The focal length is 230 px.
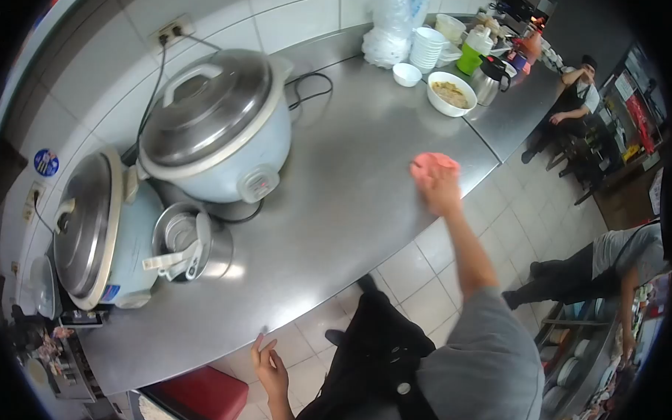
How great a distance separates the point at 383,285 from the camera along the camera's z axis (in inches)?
50.74

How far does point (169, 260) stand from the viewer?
16.86 inches

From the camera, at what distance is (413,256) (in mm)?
1413

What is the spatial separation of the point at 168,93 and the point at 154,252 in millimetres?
383

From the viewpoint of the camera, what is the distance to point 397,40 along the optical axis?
61.0 cm

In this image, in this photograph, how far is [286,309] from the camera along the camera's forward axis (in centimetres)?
52.4

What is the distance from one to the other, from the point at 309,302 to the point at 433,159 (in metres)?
0.518

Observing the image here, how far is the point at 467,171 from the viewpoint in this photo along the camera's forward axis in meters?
0.727

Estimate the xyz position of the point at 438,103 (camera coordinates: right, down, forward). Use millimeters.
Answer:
(351, -358, 656)

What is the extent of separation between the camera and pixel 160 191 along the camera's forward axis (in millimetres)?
539

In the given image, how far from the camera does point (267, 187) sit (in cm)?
52.6

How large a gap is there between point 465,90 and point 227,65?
0.767m

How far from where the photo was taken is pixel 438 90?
667 mm

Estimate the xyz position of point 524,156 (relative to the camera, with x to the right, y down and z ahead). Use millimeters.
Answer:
(1862, -518, 1620)

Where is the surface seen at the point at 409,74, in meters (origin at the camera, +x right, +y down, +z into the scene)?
(0.266, -0.483, 0.678)
